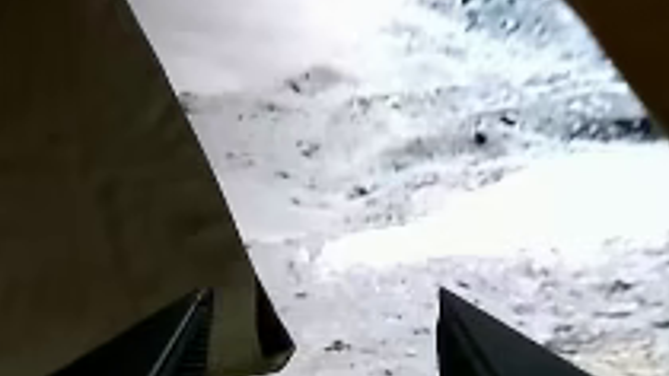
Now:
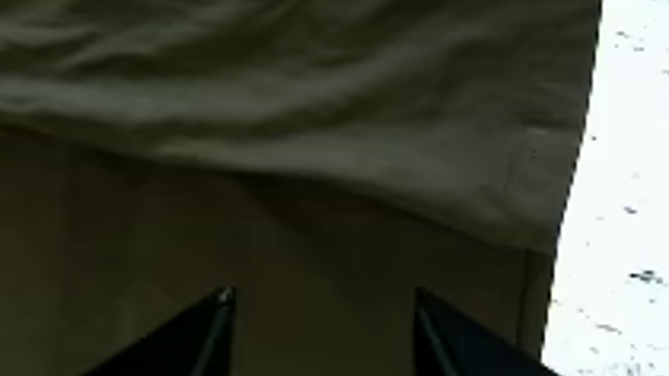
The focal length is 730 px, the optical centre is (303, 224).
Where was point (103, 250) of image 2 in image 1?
out of view
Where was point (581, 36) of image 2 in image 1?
[216, 216]
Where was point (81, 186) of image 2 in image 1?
out of view
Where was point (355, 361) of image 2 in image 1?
out of view
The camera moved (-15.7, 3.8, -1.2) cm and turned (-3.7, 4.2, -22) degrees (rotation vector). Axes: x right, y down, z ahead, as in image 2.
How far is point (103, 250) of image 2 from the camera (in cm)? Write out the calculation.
Match in image 1: out of view, so can't triangulate
Depth by eye ≈ 38.6 cm
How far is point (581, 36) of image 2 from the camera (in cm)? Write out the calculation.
Match in image 1: (216, 216)
Lens distortion: small
With the camera's turn undone = (216, 216) rotated by (3.7, -4.2, 22) degrees = (181, 127)
Parallax in x = 181 - 581 = -400 px
Pixels from centre = 181 - 303 = -122 px
Depth = (focal length * move right - pixels from centre * move ahead) / parallax = (730 * (-15.7) - (-122) * (-1.2)) / (-400) = (-11461 - 146.4) / (-400) = -11607.4 / (-400) = 29.0 cm
